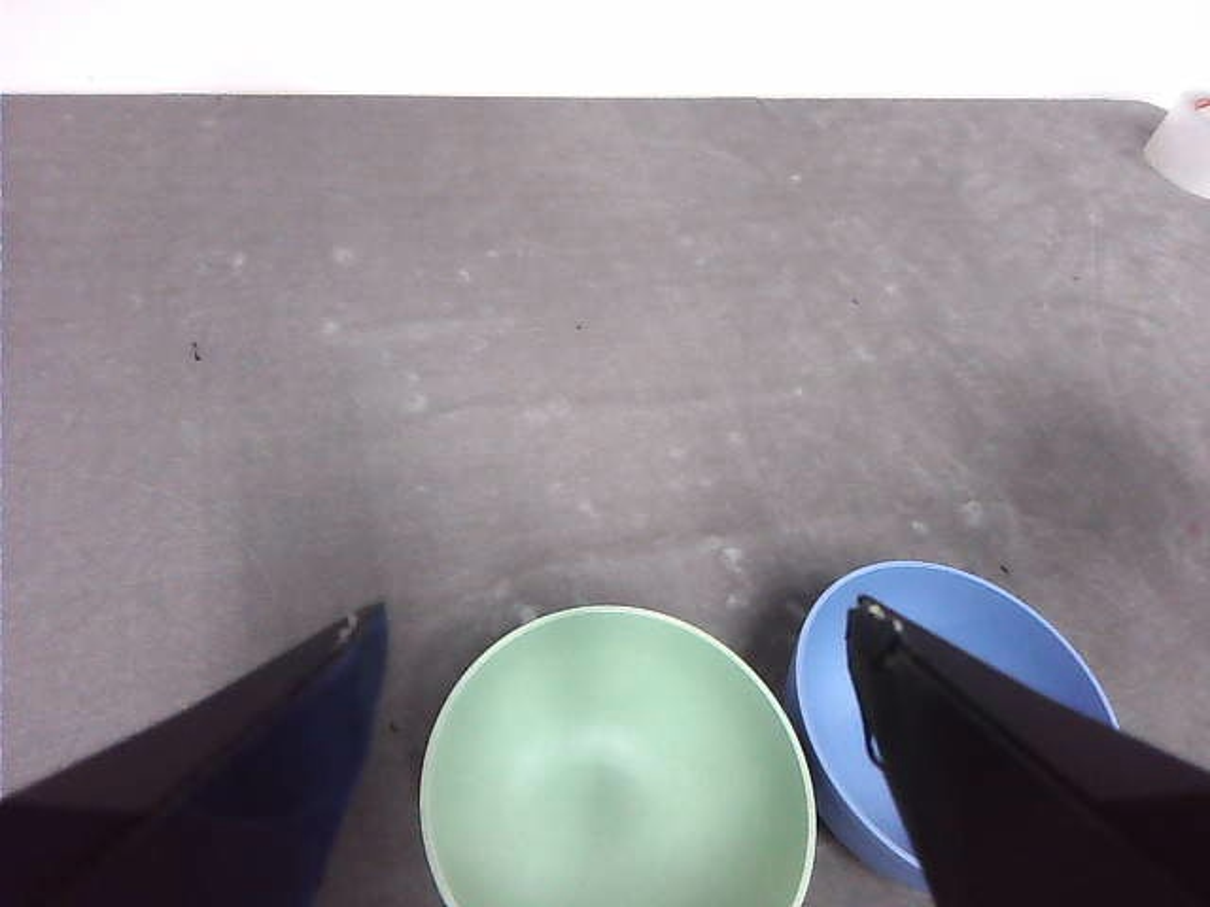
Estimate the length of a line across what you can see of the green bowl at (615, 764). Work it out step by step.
True size ≈ 14.8 cm
Edges: (426, 756), (802, 756)
Apparent size = 802 - 426 = 376 px
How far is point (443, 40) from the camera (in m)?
0.72
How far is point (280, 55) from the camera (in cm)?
68.5
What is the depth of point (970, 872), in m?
0.10
